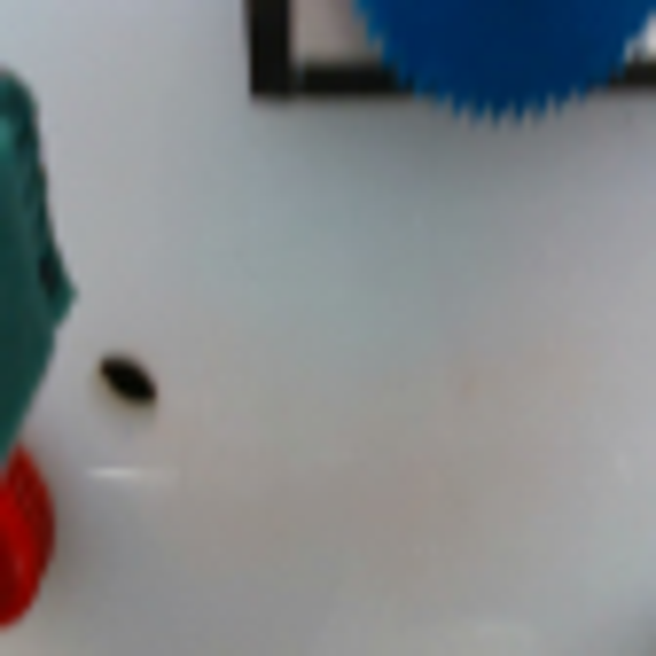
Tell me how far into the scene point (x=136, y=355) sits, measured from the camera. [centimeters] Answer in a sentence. Relative to the camera, point (x=136, y=355) sits at a depth of 28 centimeters.
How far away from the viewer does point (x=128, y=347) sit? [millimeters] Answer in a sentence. The camera sees point (x=128, y=347) at a depth of 284 millimeters.
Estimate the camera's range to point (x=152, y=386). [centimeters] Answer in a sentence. Along the camera's viewing axis, point (x=152, y=386) is 29 centimeters out.
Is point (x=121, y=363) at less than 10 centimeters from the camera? No
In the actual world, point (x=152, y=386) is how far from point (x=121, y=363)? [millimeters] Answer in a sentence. Going straight from point (x=152, y=386) to point (x=121, y=363) covers 20 millimeters.
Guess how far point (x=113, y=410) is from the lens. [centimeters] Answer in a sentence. Seen from the camera, point (x=113, y=410) lies at a depth of 29 centimeters.
